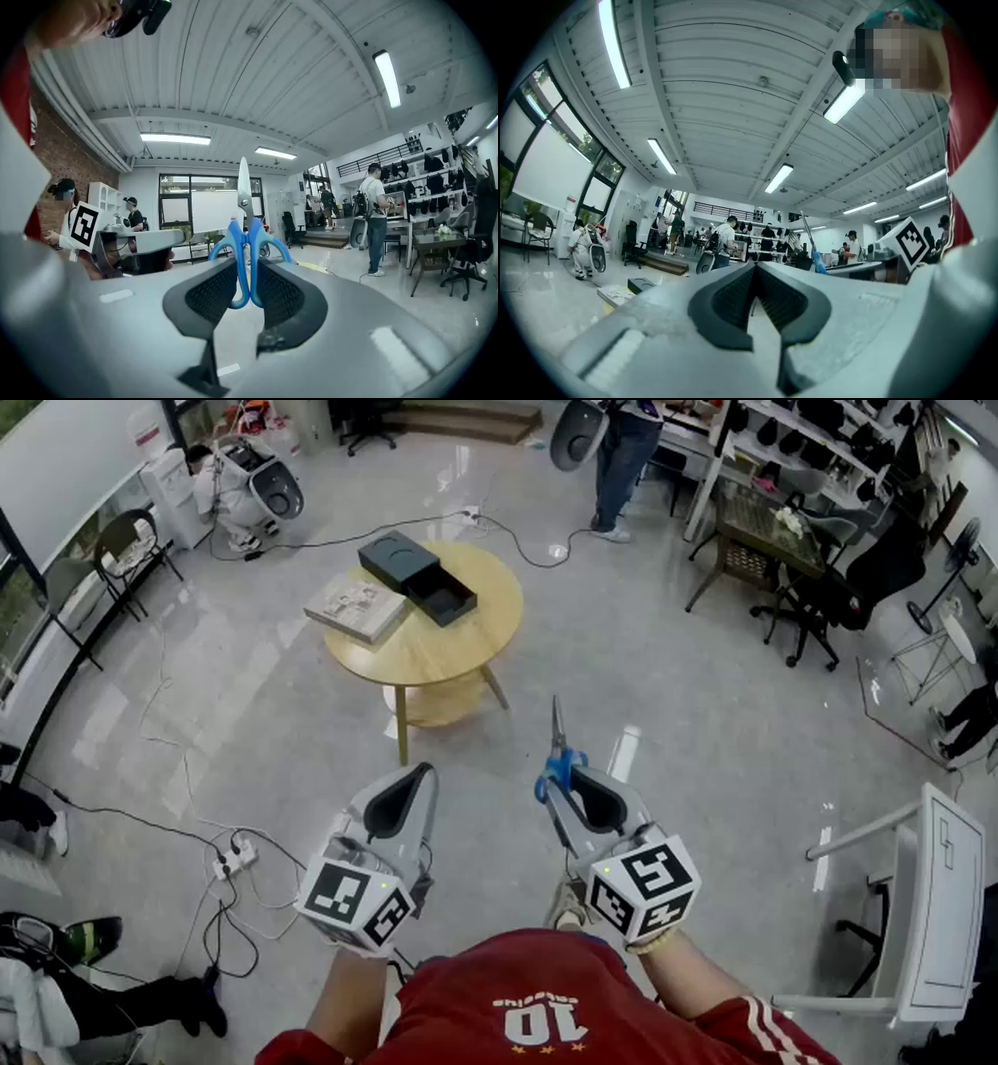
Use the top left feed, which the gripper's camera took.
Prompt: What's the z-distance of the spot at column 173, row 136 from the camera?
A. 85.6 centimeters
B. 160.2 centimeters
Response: B.

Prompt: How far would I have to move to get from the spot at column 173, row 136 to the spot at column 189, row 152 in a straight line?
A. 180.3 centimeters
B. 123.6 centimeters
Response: B.

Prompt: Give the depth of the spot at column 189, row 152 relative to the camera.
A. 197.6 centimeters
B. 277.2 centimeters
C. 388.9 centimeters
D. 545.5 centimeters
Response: B.

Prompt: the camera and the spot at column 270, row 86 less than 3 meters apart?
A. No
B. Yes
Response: B.

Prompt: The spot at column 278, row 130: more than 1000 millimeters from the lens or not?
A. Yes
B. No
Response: A.

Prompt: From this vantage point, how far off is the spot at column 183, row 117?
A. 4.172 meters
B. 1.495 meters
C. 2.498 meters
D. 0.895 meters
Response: B.

